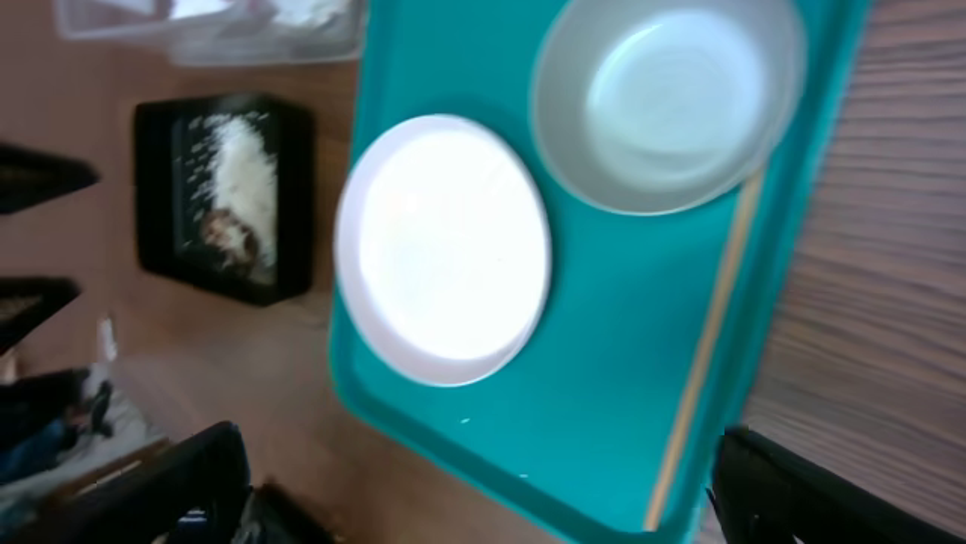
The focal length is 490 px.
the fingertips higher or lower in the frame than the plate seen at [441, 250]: lower
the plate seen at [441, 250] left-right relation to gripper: left
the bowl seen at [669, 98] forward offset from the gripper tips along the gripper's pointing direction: 8 inches
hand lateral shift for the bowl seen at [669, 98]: right: 4 inches
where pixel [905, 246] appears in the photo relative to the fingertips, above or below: above
